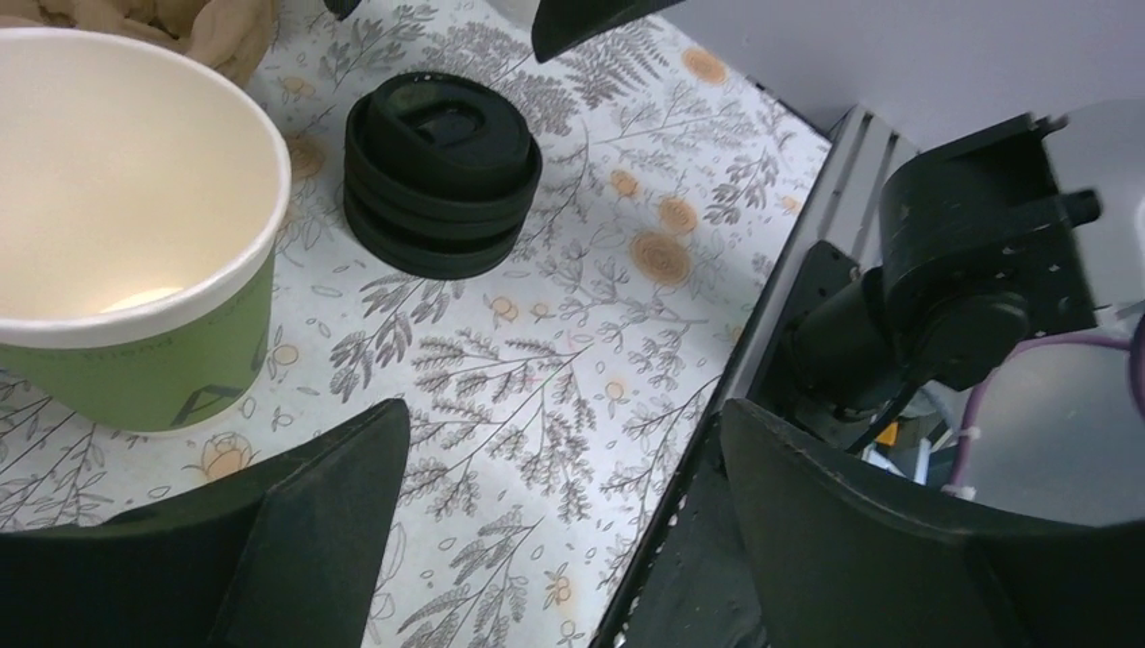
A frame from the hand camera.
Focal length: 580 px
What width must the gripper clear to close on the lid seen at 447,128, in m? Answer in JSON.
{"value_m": 0.072}
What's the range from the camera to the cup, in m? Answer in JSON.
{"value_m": 0.176}
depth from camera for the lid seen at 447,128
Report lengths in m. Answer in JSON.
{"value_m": 0.259}
